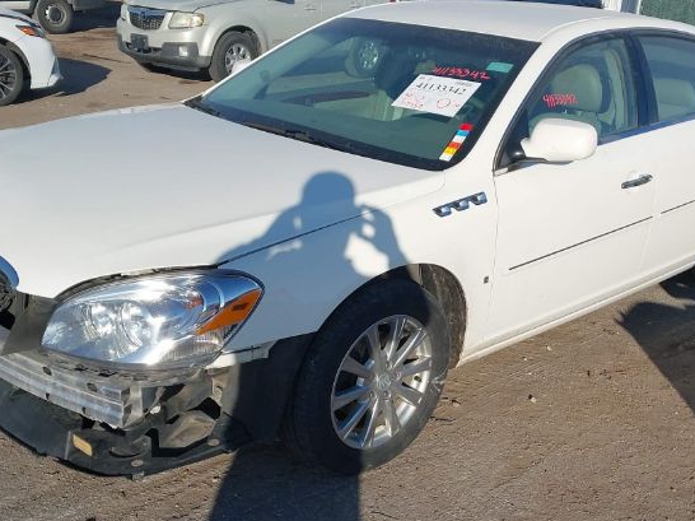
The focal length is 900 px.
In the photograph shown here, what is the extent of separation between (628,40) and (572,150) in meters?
1.23

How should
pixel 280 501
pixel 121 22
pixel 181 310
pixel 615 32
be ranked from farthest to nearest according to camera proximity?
1. pixel 121 22
2. pixel 615 32
3. pixel 280 501
4. pixel 181 310

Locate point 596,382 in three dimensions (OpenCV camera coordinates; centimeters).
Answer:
(127, 62, 455)

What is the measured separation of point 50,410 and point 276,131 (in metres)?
1.64

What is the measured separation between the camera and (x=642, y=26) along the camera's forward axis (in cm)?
467

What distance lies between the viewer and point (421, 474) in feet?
12.0

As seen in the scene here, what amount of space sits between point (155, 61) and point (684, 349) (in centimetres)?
942

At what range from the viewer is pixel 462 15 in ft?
15.0

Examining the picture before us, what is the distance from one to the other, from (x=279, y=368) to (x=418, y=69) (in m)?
1.80

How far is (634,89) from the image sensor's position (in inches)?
177

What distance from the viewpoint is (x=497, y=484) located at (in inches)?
142

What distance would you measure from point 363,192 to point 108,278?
1002mm

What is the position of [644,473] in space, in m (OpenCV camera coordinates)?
(1.27, 0.91, 3.78)

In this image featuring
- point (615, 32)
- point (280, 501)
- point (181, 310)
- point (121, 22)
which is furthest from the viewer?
point (121, 22)

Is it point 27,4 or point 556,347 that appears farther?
point 27,4

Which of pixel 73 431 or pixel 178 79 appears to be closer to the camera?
pixel 73 431

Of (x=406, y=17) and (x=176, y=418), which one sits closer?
(x=176, y=418)

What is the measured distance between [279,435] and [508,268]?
1.24 meters

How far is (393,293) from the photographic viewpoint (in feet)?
11.1

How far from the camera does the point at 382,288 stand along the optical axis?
11.1 feet

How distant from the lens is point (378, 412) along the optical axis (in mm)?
3549

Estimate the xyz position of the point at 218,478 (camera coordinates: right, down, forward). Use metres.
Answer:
(-0.51, 0.86, 3.55)

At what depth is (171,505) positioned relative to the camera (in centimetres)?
338
